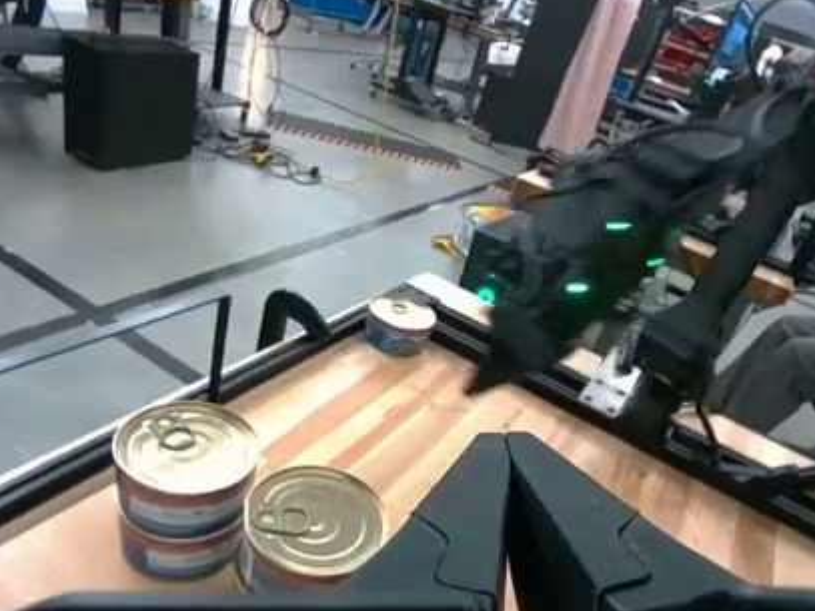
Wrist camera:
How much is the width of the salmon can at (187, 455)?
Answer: 7.9 centimeters
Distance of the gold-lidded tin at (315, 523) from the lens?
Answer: 38.7 centimeters
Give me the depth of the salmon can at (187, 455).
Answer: 41.0 centimeters
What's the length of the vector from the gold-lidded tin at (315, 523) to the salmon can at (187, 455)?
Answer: 9.6 centimeters
